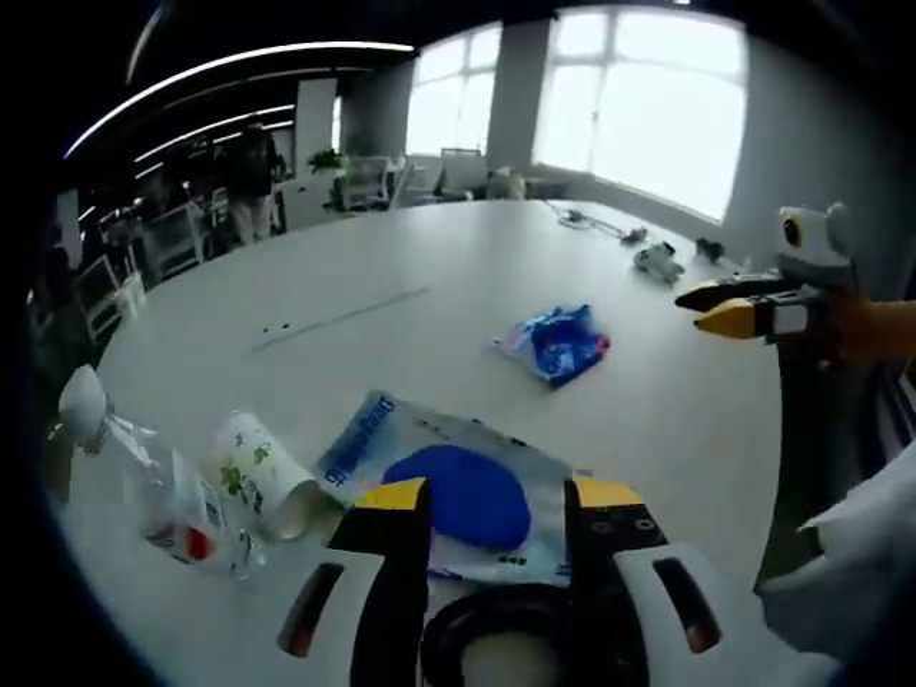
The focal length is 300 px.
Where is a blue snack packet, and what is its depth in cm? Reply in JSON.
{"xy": [557, 341], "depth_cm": 36.1}
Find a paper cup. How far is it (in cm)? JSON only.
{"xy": [265, 475], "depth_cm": 14.2}
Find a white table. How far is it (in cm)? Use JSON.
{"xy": [430, 272], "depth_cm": 52.4}
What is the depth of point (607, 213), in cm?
138.3
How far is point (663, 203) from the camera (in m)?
1.738
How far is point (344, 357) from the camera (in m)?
0.323
